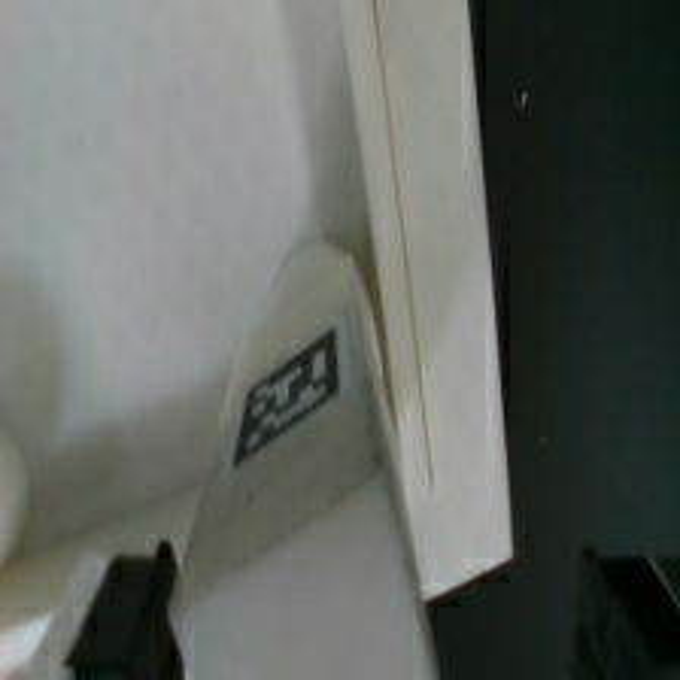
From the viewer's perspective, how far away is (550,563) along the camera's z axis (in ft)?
0.576

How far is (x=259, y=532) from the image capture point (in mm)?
64

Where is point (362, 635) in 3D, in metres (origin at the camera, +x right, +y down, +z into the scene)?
(0.002, 0.022, 0.064)

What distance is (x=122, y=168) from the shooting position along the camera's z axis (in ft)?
0.452

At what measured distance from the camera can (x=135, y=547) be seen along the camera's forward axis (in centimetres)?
14.6

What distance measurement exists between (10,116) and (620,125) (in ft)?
0.584

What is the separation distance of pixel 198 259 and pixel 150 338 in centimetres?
2.1

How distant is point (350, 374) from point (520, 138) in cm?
9.1

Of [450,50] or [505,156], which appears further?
[505,156]

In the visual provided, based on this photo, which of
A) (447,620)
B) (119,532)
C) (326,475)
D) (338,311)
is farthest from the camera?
(447,620)

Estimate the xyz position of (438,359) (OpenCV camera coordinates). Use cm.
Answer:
(2.5, 0.4, 12.8)

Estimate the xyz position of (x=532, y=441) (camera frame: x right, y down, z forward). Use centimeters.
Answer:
(6.5, 2.1, 16.6)

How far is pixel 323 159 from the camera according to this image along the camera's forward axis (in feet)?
0.460

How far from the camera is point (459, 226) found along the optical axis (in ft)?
0.397

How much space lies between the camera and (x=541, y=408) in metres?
0.164

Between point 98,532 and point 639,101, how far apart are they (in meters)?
0.187

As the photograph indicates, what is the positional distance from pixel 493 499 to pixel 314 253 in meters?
0.065

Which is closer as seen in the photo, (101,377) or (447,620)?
(101,377)

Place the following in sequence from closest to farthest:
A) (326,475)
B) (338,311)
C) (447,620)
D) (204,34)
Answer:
1. (326,475)
2. (338,311)
3. (204,34)
4. (447,620)

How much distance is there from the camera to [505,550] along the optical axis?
0.140 m

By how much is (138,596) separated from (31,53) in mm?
103

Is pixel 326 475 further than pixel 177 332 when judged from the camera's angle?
No

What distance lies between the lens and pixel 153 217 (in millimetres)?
141
